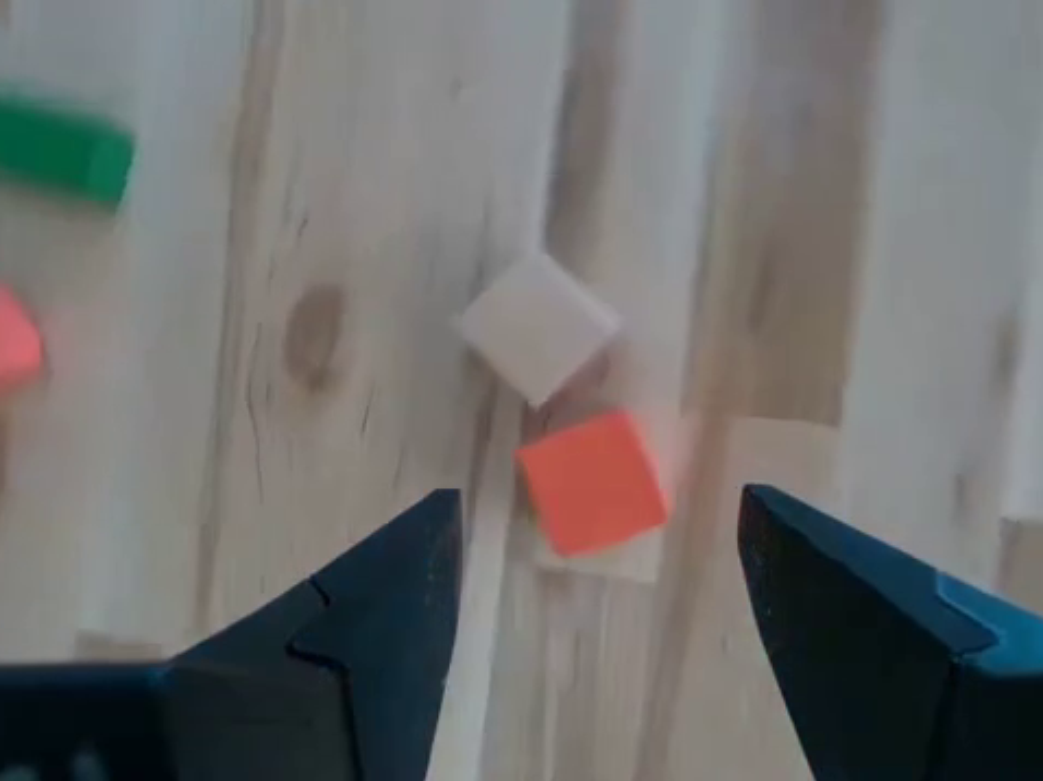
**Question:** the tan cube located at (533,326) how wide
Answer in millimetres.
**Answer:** 32 mm

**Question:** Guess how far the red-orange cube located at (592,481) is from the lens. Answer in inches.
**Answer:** 6.8 in

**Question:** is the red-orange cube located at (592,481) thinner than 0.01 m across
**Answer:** No

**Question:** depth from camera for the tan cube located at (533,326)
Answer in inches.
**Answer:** 6.9 in

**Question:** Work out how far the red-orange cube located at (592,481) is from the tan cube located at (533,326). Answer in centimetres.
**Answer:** 4.1 cm

